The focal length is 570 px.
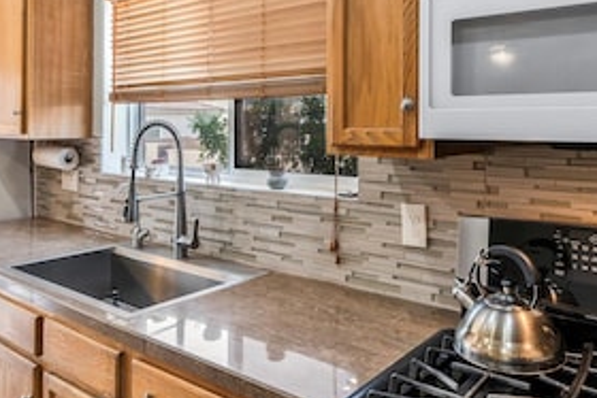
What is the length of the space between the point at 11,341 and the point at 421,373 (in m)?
1.39

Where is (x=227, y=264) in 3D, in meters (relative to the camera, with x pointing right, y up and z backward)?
(-0.24, -0.21, -2.07)

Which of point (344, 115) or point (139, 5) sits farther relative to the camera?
point (139, 5)

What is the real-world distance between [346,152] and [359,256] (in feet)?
1.47

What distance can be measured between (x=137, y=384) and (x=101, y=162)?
148 cm

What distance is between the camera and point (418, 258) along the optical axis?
1.60 metres

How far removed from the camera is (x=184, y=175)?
232 cm

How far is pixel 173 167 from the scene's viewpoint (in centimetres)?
247

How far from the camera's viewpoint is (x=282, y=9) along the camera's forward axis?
1812 mm

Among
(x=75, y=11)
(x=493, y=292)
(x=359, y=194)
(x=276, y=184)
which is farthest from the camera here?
(x=75, y=11)

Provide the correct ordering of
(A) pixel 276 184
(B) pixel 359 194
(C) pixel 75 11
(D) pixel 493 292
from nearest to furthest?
1. (D) pixel 493 292
2. (B) pixel 359 194
3. (A) pixel 276 184
4. (C) pixel 75 11

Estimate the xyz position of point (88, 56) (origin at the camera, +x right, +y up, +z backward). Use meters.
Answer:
(-0.99, 0.69, -2.70)

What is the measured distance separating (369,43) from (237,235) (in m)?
1.03

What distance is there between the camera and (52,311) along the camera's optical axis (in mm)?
1761

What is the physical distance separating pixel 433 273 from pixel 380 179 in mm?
297

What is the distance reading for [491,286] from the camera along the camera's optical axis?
4.43 feet

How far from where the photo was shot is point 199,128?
2.35m

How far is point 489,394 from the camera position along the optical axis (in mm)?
1079

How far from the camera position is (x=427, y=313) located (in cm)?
154

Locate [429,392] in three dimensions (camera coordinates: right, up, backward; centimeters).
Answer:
(24, -33, -108)

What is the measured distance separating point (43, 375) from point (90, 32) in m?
1.57

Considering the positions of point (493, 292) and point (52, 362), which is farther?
point (52, 362)

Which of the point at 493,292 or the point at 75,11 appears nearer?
the point at 493,292
